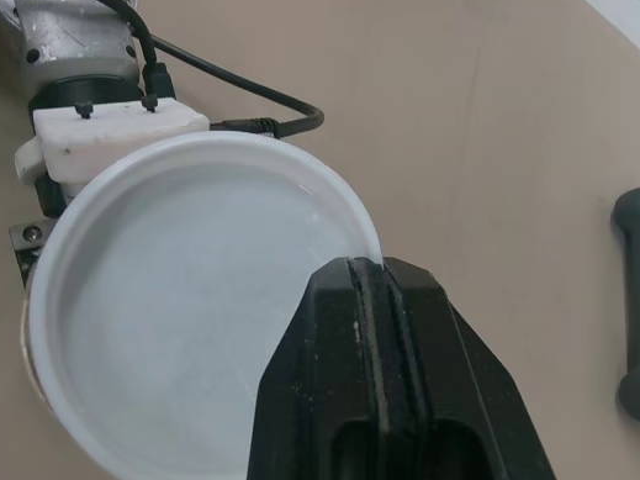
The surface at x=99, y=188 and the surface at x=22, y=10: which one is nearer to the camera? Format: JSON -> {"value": "surface at x=99, y=188"}
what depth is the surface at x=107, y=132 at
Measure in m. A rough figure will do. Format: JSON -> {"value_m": 0.15}
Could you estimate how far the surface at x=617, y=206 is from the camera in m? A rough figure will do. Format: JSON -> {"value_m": 0.46}
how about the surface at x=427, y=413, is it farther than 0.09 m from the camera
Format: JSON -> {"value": false}
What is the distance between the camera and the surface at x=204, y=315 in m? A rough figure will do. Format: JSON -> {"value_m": 0.10}
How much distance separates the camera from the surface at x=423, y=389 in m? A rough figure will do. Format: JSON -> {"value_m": 0.06}
